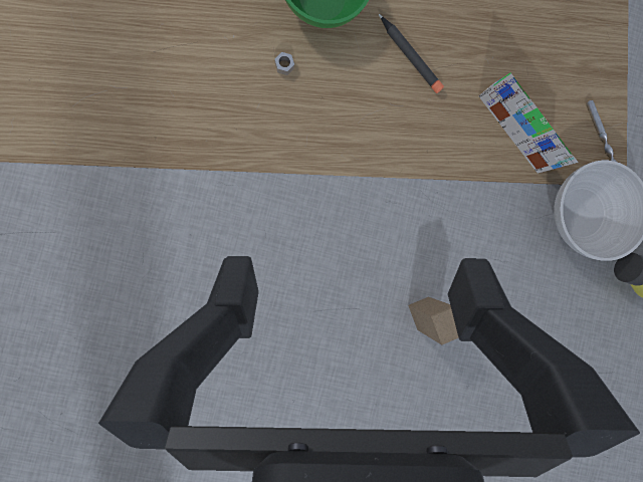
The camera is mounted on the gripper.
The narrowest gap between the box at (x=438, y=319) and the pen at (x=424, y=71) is 200 mm.
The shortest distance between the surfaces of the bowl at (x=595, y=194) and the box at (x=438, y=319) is 136 mm.
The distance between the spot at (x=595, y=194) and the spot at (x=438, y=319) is 230 mm.
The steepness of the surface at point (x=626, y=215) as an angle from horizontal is 51 degrees.
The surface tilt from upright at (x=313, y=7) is 90 degrees.
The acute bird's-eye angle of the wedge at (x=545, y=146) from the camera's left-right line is 50 degrees.
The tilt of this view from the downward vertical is 7 degrees.
